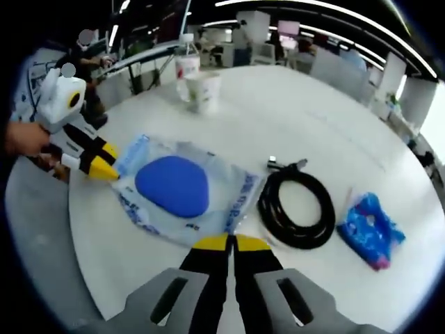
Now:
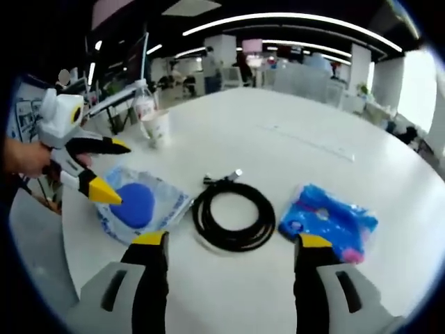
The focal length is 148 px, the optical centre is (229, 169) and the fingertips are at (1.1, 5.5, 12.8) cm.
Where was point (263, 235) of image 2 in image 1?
[324, 234]
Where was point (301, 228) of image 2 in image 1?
[355, 231]
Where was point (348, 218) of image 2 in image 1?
[386, 228]
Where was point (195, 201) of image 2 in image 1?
[265, 186]
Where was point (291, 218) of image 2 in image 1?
[350, 220]
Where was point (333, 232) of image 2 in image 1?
[375, 238]
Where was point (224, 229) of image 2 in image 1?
[294, 223]
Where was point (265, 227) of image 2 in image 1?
[326, 226]
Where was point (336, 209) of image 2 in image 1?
[381, 218]
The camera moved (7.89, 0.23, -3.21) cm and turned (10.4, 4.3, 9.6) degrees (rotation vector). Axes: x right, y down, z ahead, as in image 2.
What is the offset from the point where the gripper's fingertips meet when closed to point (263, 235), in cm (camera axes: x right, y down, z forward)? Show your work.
In image 1: (324, 234)
Lens distortion: too large to triangulate
Depth ≈ 16.2 cm
Right of the camera ≈ 4.1 cm
Down from the camera ≈ 7.9 cm
Offset = (right, down, depth) − fingertips = (4.1, 7.9, 16.2) − (1.1, 5.5, 12.8) = (3.0, 2.4, 3.4) cm
Between the fingers? no
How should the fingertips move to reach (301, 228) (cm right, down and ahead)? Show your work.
In image 1: (355, 231)
Lens distortion: too large to triangulate
Depth ≈ 15.6 cm
Right of the camera ≈ 8.9 cm
Down from the camera ≈ 7.3 cm
Offset = (right, down, depth) − fingertips = (8.9, 7.3, 15.6) − (1.1, 5.5, 12.8) = (7.8, 1.8, 2.8) cm
Between the fingers? no
